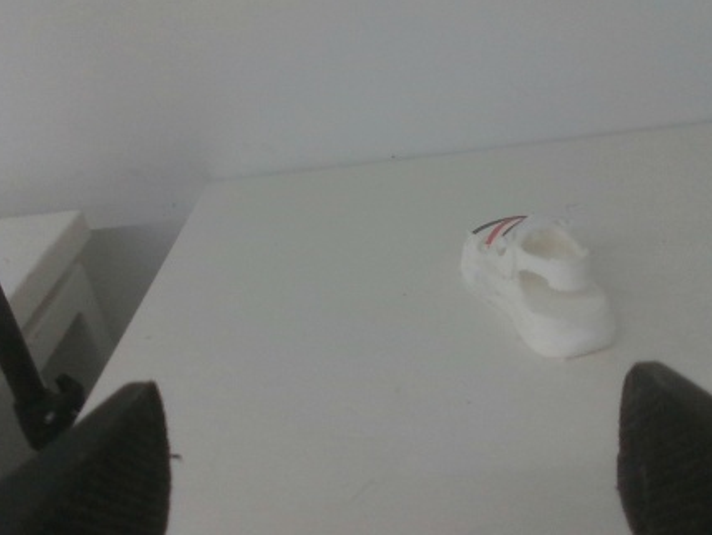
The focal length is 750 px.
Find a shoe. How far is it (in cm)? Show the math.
Position in the image: (525, 261)
Opposite edges: (510, 318), (582, 246)
Apparent span = √((582 - 510)² + (318 - 246)²) = 102 px
Actual span ≈ 5.3 cm
Distance = focal length × actual span / apparent span = 750 × 5.3 / 102 = 39.0 cm
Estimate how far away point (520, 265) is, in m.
0.38
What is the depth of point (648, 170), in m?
0.56
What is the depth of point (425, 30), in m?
0.61
